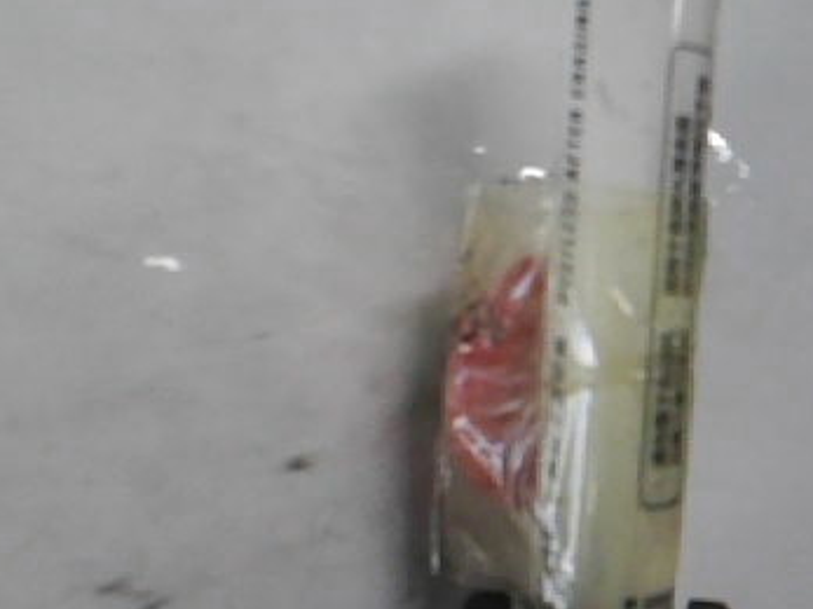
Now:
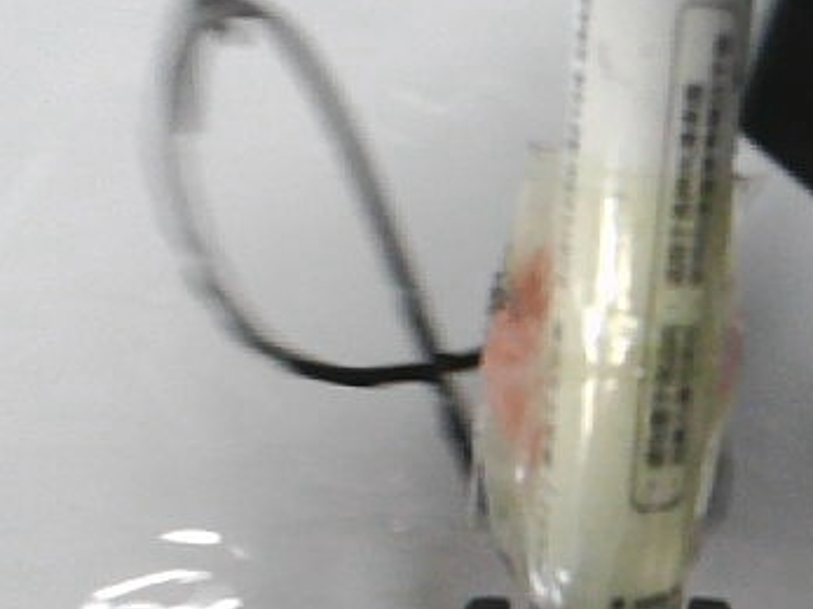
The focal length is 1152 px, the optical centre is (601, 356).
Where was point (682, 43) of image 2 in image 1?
moved
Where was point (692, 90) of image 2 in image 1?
moved
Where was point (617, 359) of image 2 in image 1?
moved
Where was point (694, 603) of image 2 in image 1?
on the gripper
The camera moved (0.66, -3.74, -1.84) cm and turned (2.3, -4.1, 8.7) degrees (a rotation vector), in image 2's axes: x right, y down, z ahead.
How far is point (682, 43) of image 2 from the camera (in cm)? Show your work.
In image 1: it moved, so can't triangulate
Estimated depth ≈ 8.6 cm
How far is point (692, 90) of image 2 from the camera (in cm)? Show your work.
In image 1: it moved, so can't triangulate
Estimated depth ≈ 8.7 cm
